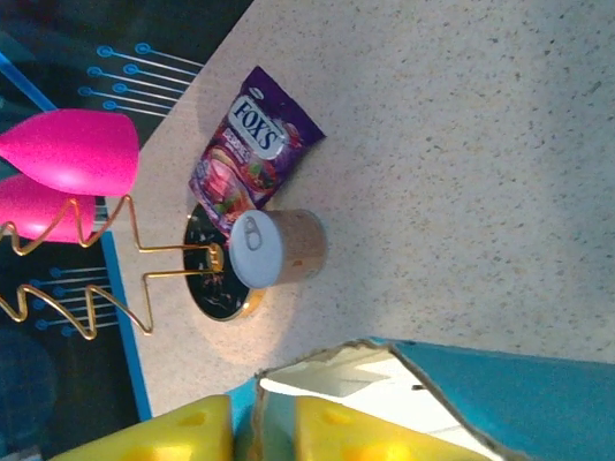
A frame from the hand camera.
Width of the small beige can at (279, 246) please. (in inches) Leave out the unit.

2.6

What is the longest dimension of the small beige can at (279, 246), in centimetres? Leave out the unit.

9.6

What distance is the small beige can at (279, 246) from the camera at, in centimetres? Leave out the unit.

40.3

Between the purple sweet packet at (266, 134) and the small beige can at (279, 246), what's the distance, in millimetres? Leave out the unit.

123

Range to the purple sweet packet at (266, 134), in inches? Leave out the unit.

17.8

